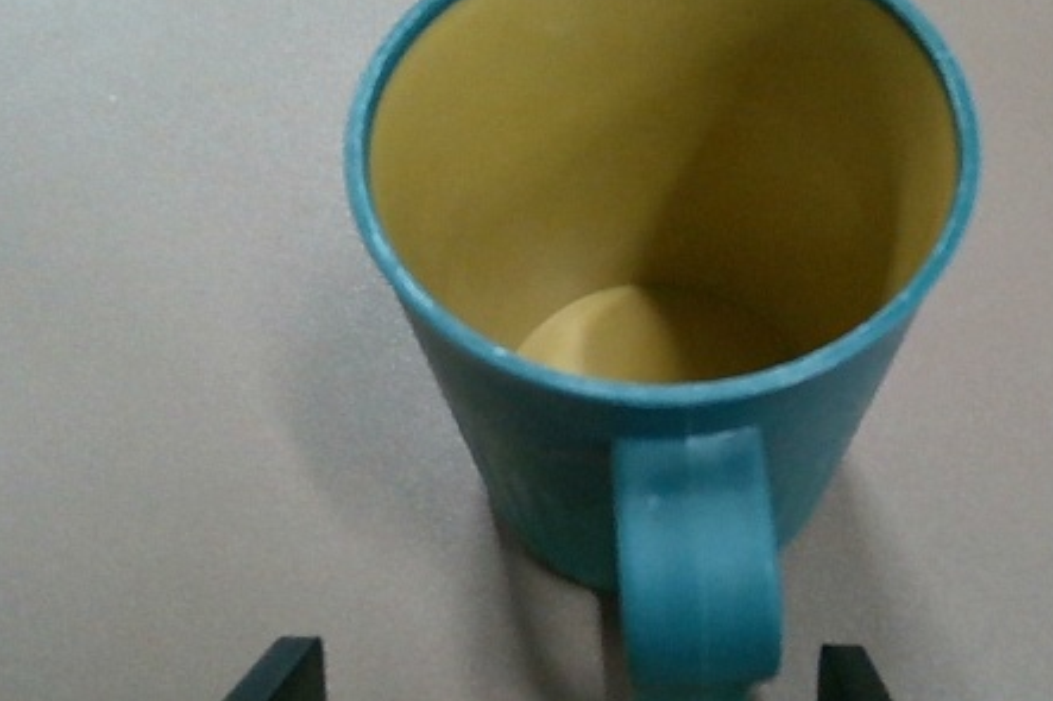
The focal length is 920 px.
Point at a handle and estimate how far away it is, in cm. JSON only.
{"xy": [700, 580], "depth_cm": 10.0}
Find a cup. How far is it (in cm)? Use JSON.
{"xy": [661, 150], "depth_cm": 17.7}
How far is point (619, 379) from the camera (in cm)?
20.5
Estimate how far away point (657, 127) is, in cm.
17.0
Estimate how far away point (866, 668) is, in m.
0.141
